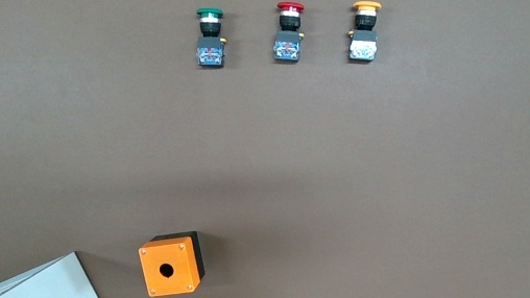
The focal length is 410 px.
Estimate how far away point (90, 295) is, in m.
0.661
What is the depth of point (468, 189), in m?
0.620
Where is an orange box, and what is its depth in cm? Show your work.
Position in the image: (173, 269)
Edges: (143, 269), (201, 259)
Span in pixels = sqrt((201 - 143)**2 + (269 - 259)**2) = 59 px
True span ~ 8.6 cm
Distance from the camera = focal length * true span / span in pixels = 410 * 8.6 / 59 = 59.8 cm
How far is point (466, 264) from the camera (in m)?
0.642
